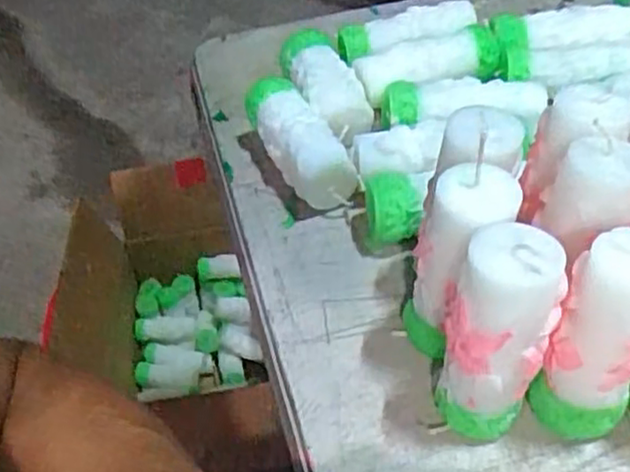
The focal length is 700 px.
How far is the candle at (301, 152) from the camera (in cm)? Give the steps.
Edge pixels: (254, 82), (346, 204)
Real span: about 10.2 cm
Apparent span = sqrt((346 - 254)^2 + (204 - 82)^2) = 153 px
Depth = focal length * real span / apparent span = 700 * 10.2 / 153 = 46.7 cm
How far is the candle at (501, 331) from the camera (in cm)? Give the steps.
Edge pixels: (537, 227), (455, 433)
Real span: about 9.8 cm
Apparent span = sqrt((537 - 455)^2 + (433 - 227)^2) = 222 px
Depth = focal length * real span / apparent span = 700 * 9.8 / 222 = 30.9 cm
